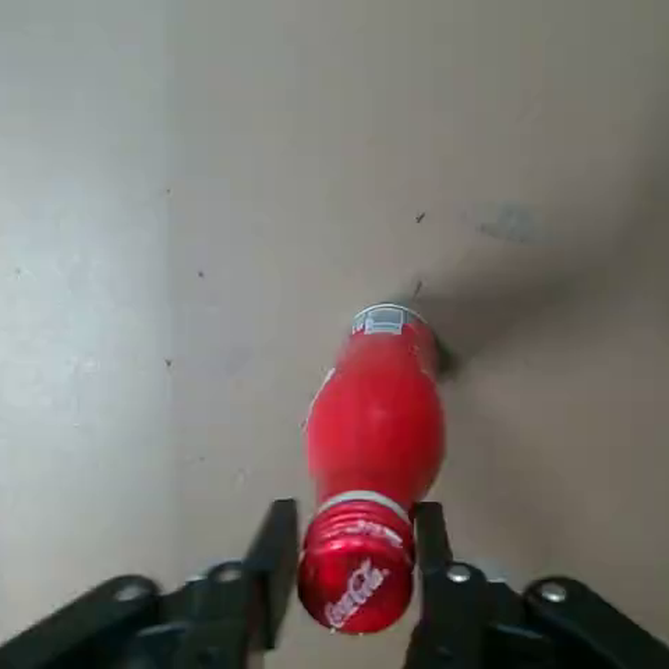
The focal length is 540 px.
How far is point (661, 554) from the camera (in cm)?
33.0
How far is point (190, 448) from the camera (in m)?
0.322
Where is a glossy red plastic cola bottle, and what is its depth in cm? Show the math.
Location: (375, 428)
Edge pixels: (310, 465), (436, 472)
Apparent size = sqrt((436 - 310)^2 + (472 - 465)^2) = 126 px
Real size ≈ 4.0 cm
Distance = focal length * real size / apparent size = 540 * 4.0 / 126 = 17.1 cm
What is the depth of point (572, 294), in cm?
28.8
